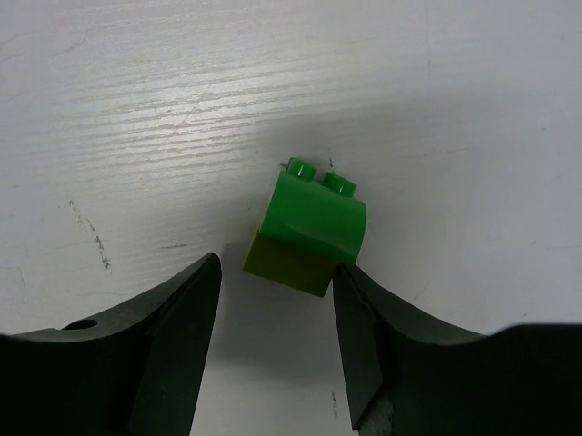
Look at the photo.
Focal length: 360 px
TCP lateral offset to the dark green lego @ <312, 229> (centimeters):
1.3 to the right
